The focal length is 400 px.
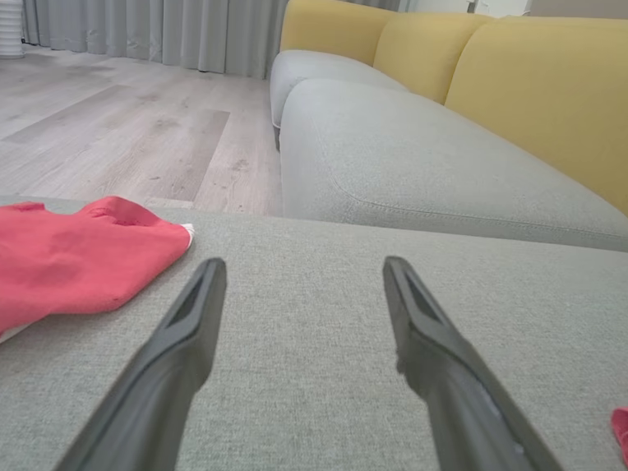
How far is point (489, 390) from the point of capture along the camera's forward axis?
0.069 meters

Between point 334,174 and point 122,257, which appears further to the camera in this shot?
point 334,174

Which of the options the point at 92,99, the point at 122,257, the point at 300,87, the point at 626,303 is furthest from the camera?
the point at 92,99

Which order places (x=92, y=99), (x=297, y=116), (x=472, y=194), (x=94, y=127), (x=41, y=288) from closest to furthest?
(x=41, y=288), (x=472, y=194), (x=297, y=116), (x=94, y=127), (x=92, y=99)

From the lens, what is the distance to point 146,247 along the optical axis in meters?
0.257

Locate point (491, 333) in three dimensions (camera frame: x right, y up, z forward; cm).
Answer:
(11.5, -6.4, 26.3)

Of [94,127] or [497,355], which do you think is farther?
[94,127]

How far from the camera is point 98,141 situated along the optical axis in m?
1.505

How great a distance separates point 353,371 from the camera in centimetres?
21.6

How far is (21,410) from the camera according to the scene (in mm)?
166

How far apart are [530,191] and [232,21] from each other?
3.252 meters

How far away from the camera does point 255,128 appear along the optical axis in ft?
6.609

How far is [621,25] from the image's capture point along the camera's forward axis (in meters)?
0.902

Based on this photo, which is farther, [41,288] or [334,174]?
[334,174]

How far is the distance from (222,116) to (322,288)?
204.9cm

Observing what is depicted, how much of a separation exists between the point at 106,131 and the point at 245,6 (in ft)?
7.060

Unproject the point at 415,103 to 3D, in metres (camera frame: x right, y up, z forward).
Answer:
(0.307, 0.397, 1.222)

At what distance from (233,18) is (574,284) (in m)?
3.528

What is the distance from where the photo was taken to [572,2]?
55.60 inches

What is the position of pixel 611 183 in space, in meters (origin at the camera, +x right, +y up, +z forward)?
(0.587, 0.102, 0.794)

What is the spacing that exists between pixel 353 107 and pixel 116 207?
2.657ft

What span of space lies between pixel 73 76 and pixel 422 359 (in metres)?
2.923

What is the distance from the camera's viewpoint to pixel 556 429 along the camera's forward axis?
20.3cm
